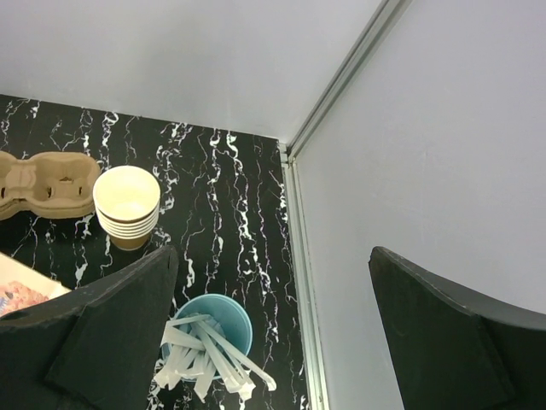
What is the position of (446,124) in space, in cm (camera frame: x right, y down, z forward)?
(22.4, -11.1, 43.6)

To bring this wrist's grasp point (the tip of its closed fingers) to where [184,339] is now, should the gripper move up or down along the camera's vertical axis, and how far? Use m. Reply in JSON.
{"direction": "down", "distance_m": 0.145}

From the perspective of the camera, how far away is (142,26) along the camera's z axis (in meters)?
0.543

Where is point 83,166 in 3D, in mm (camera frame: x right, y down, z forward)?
(-327, -70, 562)

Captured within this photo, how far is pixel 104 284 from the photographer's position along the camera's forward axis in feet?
0.324

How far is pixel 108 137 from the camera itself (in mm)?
673

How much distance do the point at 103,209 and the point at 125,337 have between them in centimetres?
40.2

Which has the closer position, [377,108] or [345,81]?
[377,108]

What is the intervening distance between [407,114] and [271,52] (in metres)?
0.274

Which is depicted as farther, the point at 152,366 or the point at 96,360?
the point at 152,366

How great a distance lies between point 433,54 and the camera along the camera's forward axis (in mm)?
462

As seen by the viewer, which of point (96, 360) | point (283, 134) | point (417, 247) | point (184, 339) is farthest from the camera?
point (283, 134)

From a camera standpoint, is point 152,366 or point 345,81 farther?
point 345,81

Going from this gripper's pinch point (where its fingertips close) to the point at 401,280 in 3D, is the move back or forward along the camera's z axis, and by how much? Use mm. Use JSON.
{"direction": "back", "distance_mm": 37}

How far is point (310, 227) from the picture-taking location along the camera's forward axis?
73.6cm

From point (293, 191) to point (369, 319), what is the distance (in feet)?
1.120

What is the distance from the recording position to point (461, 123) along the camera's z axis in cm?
41.6

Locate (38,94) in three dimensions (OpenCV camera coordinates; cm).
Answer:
(-46.4, -22.3, 64.5)

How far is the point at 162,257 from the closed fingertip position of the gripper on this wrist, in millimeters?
47

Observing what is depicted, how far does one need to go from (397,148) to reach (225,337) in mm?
391

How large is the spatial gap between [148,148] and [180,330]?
41.9cm

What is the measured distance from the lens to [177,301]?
1.903ft

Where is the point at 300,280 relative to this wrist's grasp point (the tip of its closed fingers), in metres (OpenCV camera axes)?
(0.052, 0.127, 0.534)

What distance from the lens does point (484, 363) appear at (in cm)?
6.8

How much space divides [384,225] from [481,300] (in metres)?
0.456

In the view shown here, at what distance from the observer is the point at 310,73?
0.660 metres

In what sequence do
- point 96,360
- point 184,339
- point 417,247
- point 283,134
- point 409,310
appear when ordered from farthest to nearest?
point 283,134 > point 417,247 > point 184,339 > point 409,310 > point 96,360
